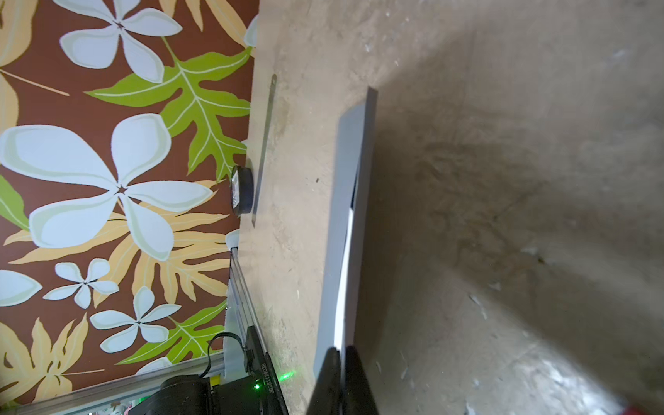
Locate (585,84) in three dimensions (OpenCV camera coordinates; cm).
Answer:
(8.3, -3.8, 8.4)

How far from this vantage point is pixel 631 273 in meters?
0.07

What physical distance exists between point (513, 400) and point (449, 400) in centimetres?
3.3

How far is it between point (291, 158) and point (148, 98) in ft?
0.99

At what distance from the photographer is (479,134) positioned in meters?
0.11

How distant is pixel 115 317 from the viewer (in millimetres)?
526

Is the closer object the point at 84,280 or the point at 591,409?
the point at 591,409

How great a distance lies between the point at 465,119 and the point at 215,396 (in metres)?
0.41

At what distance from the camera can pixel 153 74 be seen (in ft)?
1.38

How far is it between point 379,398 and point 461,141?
0.16m

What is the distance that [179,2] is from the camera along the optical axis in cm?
40.4

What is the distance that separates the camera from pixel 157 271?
1.750 feet

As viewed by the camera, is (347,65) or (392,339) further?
(347,65)

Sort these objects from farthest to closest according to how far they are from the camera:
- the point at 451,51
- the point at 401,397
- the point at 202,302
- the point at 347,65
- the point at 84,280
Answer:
1. the point at 202,302
2. the point at 84,280
3. the point at 347,65
4. the point at 401,397
5. the point at 451,51

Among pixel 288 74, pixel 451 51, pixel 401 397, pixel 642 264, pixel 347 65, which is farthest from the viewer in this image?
pixel 288 74

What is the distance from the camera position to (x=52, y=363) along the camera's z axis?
19.60 inches

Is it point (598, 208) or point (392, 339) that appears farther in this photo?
point (392, 339)

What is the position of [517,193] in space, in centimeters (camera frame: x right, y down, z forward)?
(7.4, -0.5, 10.1)

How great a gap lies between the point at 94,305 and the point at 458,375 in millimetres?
641

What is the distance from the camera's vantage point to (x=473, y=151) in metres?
0.12

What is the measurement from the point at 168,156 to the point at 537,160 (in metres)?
0.53

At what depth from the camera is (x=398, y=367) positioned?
0.511 ft

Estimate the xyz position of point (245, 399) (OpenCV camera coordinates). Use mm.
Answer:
(-114, 238, 343)
